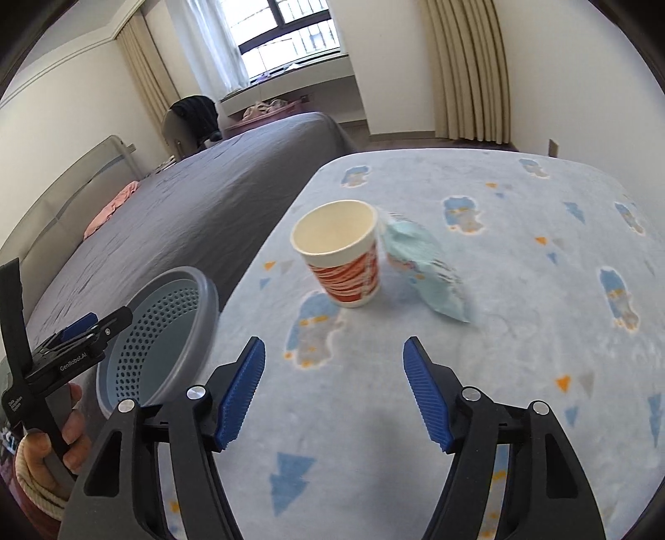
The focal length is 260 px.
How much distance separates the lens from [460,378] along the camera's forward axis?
16.8 cm

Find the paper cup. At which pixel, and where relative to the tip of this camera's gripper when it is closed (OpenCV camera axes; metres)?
(339, 254), offset (0.003, -0.058, 0.052)

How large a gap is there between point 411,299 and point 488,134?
1720mm

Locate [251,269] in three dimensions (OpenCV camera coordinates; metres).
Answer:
(-0.109, -0.019, 0.324)

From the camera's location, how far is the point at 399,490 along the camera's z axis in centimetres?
12.7

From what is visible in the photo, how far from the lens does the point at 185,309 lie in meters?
0.409

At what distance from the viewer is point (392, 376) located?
7.36 inches

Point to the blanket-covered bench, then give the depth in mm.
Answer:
(520,332), 173 mm

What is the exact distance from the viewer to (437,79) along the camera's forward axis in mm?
1134

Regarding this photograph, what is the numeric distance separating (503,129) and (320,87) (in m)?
1.689

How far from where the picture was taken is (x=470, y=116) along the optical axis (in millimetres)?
1217

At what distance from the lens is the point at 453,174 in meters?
0.358

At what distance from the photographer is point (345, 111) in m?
2.061

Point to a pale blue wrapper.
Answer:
(424,270)

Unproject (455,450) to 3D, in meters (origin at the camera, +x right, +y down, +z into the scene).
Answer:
(0.036, 0.050, 0.058)

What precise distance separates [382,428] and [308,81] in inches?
91.63

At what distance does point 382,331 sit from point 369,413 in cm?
7.3

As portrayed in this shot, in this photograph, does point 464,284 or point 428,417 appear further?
point 464,284

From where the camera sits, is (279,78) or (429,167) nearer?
(429,167)

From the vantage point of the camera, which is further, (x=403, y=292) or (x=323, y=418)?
(x=403, y=292)
